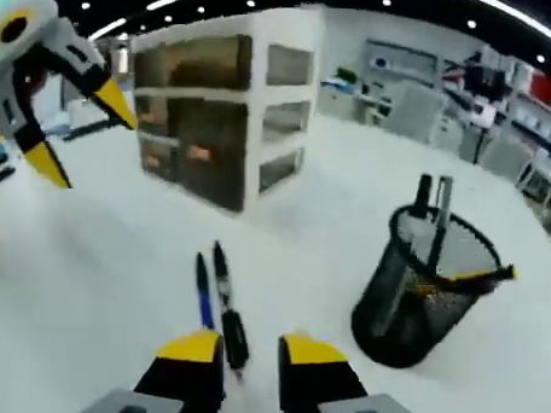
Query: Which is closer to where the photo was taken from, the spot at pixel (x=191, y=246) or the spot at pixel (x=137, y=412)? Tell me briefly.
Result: The spot at pixel (x=137, y=412) is nearer.
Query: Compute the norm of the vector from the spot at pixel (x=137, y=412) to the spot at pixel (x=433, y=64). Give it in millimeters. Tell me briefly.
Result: The distance is about 5109 millimetres.
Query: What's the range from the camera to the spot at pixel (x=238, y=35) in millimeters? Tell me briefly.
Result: About 196 millimetres from the camera.
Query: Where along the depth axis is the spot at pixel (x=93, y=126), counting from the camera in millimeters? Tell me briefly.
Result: Maybe 674 millimetres.
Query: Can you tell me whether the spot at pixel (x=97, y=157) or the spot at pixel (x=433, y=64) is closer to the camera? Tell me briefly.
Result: That would be the spot at pixel (x=97, y=157).
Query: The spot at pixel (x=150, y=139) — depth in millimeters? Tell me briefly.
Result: That's 329 millimetres.
